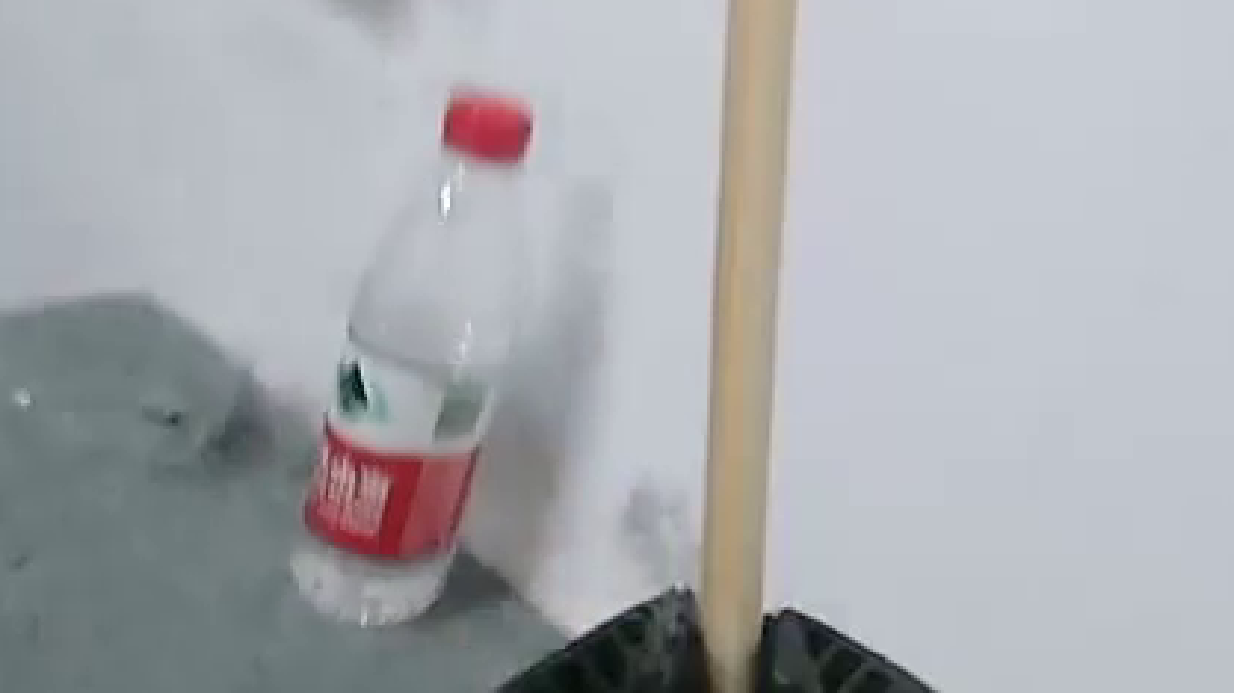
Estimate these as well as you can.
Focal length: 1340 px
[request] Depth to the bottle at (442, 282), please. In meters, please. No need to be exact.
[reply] 0.50 m.
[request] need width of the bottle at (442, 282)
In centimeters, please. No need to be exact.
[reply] 6 cm.
